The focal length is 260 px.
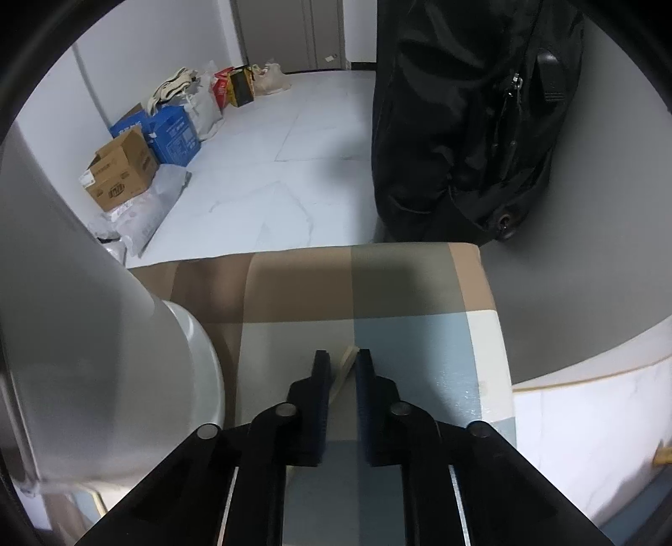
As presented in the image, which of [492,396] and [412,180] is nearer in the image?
[492,396]

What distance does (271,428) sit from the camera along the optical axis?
67mm

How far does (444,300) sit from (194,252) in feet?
2.507

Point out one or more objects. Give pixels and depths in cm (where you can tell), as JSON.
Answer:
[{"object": "black backpack", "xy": [462, 126], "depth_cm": 13.9}, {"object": "holder", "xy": [84, 336]}]

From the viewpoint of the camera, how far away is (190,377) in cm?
9.7

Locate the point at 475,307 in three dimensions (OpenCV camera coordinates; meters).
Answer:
(0.074, 0.009, 0.130)

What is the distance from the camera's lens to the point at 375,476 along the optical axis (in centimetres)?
9.5

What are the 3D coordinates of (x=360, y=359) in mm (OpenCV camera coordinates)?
(8, 29, 109)

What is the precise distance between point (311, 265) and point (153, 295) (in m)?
0.090

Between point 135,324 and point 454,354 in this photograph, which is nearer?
point 135,324

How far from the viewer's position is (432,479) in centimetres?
4.8

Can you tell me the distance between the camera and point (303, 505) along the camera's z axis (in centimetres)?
8.9

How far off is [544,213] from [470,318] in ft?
0.561

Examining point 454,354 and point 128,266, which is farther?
point 128,266

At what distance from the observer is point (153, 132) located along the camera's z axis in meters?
0.667

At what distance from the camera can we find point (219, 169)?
88.5 centimetres

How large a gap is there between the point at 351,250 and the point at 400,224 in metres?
0.134

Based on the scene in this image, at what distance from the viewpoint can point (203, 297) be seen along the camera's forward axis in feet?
0.476
